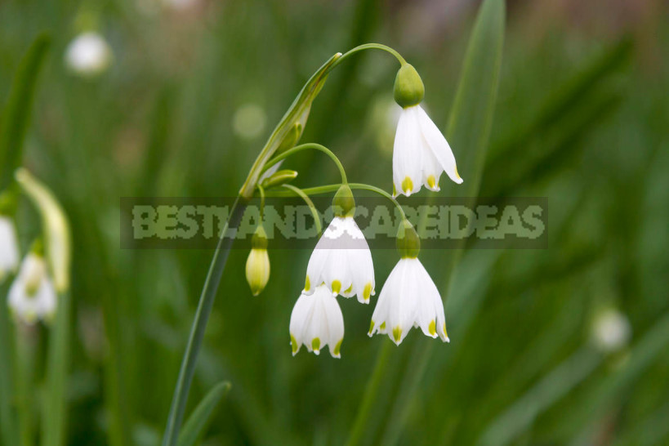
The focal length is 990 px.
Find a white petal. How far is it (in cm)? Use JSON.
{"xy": [407, 153], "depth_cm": 20.5}
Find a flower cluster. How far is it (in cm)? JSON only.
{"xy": [354, 252], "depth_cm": 20.5}
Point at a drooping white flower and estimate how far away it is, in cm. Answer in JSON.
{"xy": [417, 140], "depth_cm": 20.5}
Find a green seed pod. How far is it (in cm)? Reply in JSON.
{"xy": [408, 86], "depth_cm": 20.4}
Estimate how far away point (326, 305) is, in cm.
21.8
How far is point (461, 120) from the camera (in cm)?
25.2
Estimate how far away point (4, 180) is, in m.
0.287
